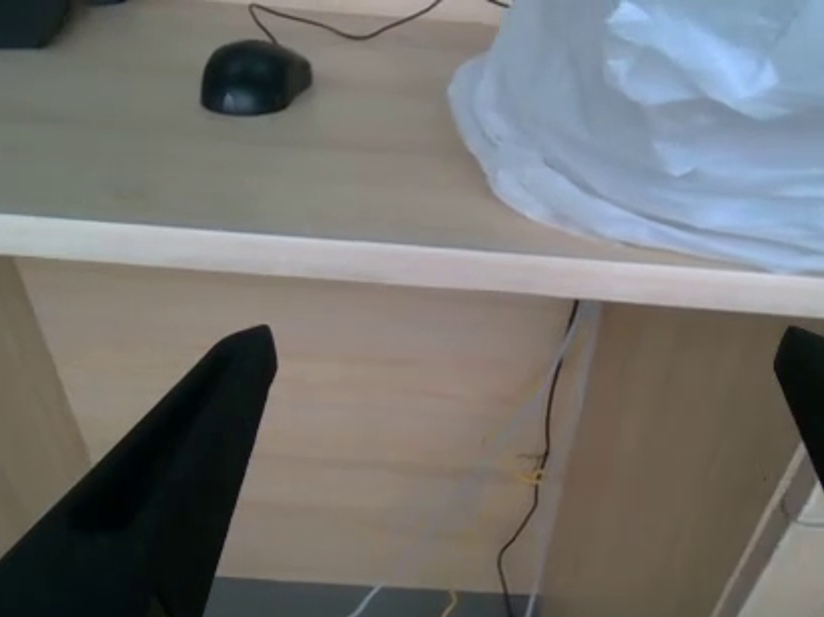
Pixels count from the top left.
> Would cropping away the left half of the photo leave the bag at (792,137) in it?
yes
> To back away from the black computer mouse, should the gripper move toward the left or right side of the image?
right
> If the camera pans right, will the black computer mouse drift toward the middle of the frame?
no
